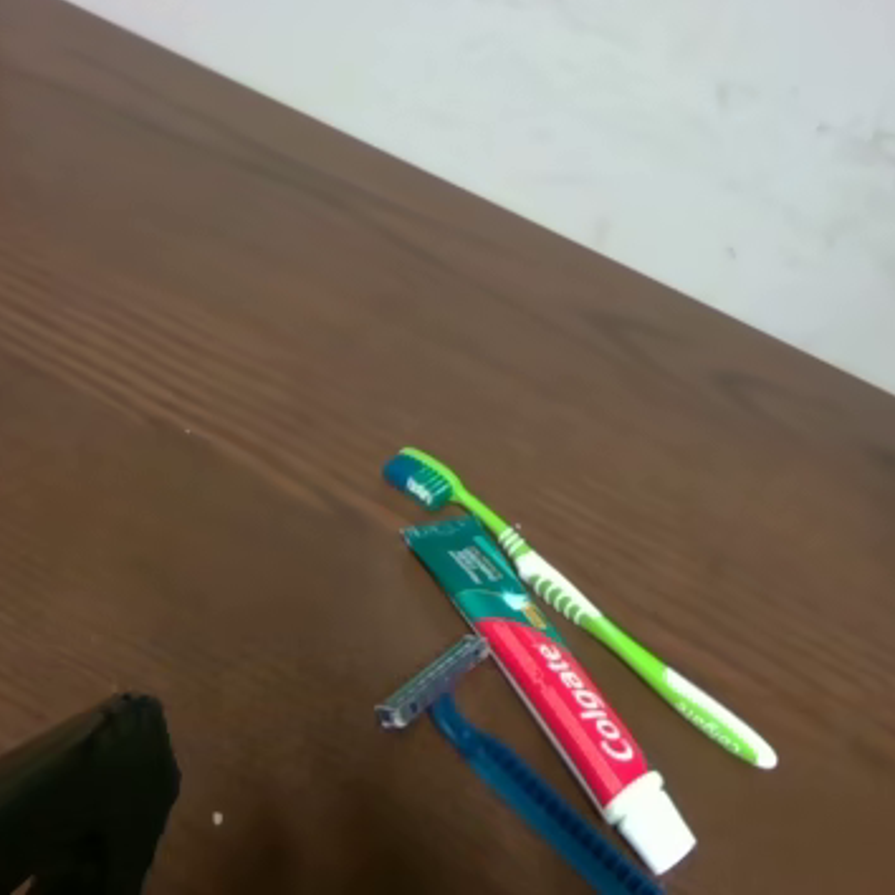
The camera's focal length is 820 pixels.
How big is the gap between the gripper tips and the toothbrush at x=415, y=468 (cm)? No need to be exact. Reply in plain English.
The toothbrush at x=415, y=468 is 24cm away.

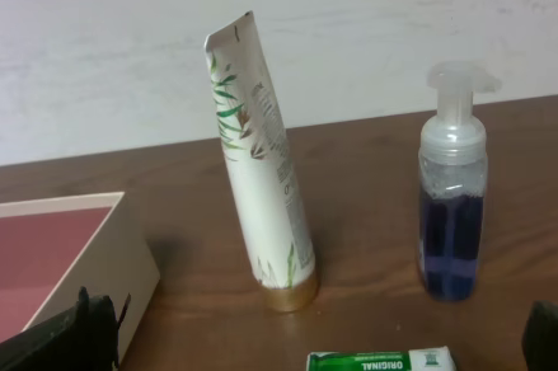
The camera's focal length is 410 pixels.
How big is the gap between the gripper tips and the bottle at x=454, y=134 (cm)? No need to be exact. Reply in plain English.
The bottle at x=454, y=134 is 19cm away.

